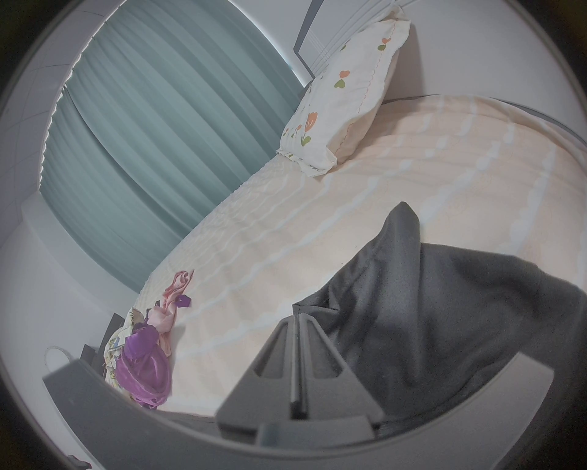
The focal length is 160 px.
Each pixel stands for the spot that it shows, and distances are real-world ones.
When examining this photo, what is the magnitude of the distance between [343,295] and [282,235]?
0.467 feet

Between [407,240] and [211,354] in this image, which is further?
[211,354]

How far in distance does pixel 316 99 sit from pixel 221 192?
1.151m

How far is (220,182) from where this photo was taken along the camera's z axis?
1.187 metres

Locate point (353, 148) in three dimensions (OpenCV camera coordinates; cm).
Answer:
(11.4, -16.1, 26.2)

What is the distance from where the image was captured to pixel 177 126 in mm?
871

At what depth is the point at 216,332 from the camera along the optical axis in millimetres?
181

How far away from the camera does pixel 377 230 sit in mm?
140

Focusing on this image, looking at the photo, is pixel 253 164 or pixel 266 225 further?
pixel 253 164

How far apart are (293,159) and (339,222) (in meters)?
0.377

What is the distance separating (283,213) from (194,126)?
121.0cm

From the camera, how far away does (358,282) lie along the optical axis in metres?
0.111

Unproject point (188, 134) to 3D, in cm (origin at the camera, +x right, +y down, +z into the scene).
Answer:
(-77.8, -75.2, 92.7)

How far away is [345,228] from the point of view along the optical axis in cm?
16.8

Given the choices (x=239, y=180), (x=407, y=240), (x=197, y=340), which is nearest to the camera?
(x=407, y=240)

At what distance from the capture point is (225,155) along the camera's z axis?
1.078 m

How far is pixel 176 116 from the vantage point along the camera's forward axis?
82.7 cm

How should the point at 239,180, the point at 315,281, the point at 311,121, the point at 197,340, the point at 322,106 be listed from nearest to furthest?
1. the point at 315,281
2. the point at 197,340
3. the point at 322,106
4. the point at 311,121
5. the point at 239,180

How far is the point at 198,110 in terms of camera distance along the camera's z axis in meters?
0.851

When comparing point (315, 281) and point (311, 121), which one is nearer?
point (315, 281)

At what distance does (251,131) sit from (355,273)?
126.2 centimetres

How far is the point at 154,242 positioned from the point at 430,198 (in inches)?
77.79

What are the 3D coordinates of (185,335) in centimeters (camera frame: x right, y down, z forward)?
(-18.8, 17.6, 21.7)
